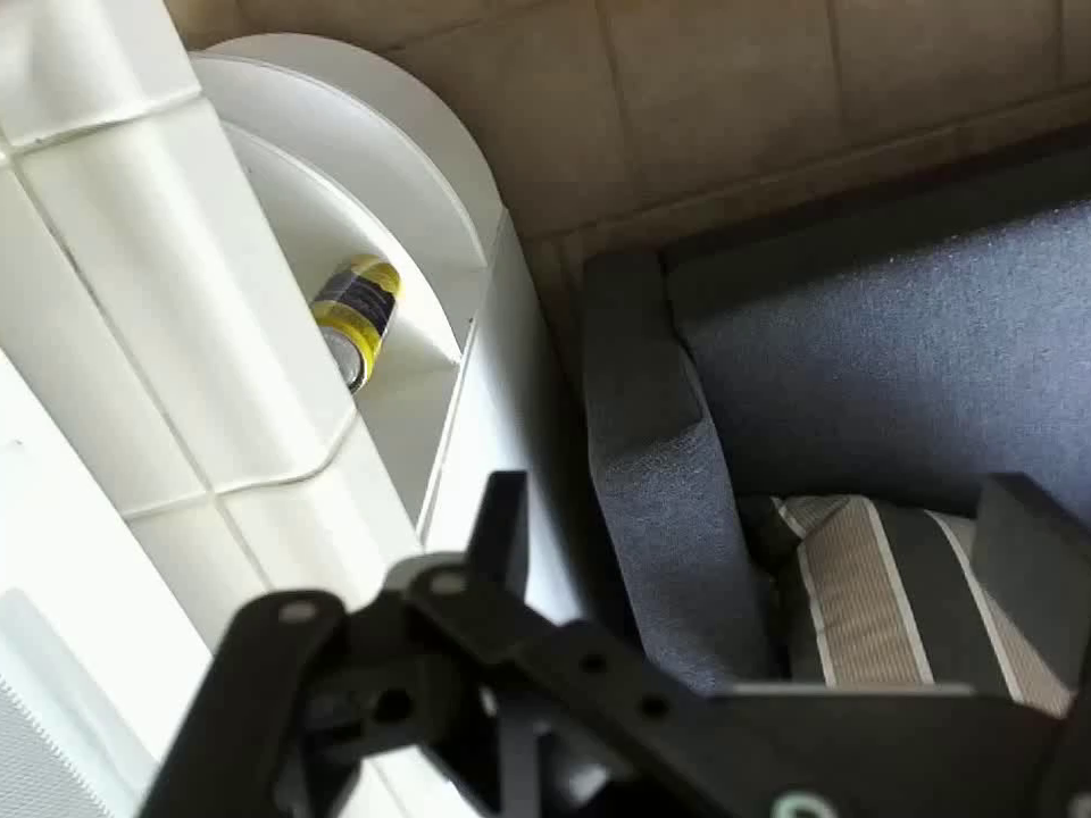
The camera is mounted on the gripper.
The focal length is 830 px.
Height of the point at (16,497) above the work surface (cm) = 5.6
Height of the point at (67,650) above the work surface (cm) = 7.7
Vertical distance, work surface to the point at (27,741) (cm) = 10.1
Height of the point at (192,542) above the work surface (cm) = 0.0
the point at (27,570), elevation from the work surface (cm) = 7.3
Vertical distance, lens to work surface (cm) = 30.9
